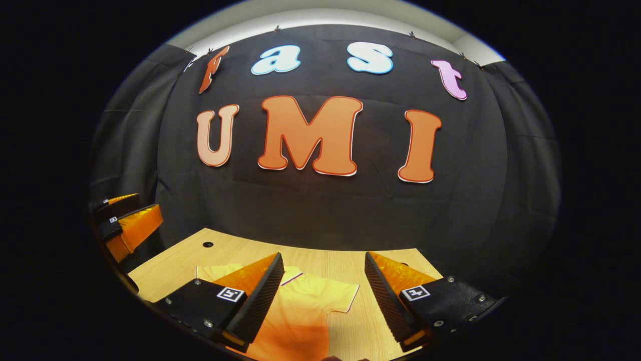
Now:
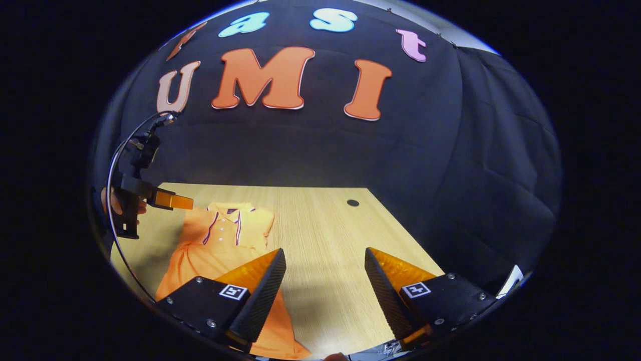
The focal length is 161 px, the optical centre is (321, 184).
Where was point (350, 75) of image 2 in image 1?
[402, 131]
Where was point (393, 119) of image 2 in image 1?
[445, 177]
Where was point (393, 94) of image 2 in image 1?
[444, 148]
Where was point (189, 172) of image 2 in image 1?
[232, 225]
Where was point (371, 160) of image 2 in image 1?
[425, 223]
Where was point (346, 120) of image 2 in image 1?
[400, 185]
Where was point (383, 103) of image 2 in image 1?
[436, 161]
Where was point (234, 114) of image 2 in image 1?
[283, 176]
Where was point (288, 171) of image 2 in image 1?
[339, 237]
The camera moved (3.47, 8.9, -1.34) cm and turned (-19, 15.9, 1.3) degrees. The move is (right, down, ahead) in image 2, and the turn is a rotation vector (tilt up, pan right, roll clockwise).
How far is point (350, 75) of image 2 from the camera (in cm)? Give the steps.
Same point in image 1: (402, 131)
Lens distortion: too large to triangulate
Depth: about 45.1 cm
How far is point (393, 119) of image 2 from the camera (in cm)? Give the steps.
Same point in image 1: (445, 177)
Lens distortion: too large to triangulate
Depth: about 58.0 cm
